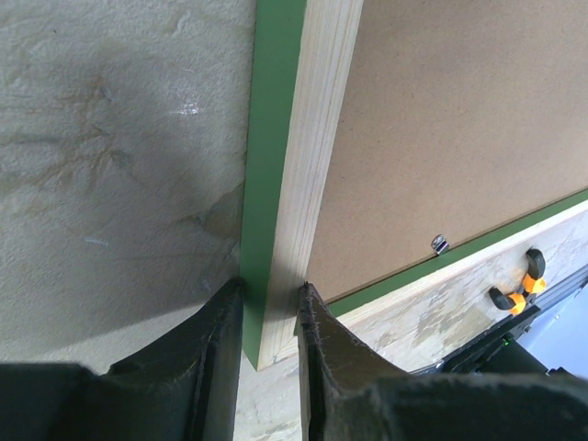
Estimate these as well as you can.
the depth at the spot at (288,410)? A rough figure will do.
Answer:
26 centimeters
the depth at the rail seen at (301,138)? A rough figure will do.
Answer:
10 centimeters
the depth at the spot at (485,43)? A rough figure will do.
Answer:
14 centimeters
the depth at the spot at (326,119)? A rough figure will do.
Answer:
11 centimeters
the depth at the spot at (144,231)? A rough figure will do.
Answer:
11 centimeters
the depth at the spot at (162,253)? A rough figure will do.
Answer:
12 centimeters
